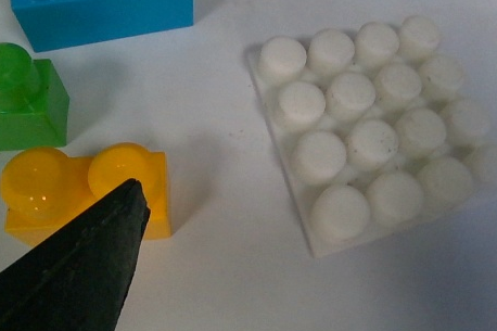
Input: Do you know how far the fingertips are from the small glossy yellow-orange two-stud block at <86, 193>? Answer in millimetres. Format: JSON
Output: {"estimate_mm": 118}
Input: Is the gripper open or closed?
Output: Can't tell from this view
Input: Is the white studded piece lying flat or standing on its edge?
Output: The white studded piece is lying flat with its studs facing up.
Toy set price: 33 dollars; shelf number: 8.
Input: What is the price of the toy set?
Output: The toy set costs 33 dollars.
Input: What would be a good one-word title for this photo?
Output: Blocks
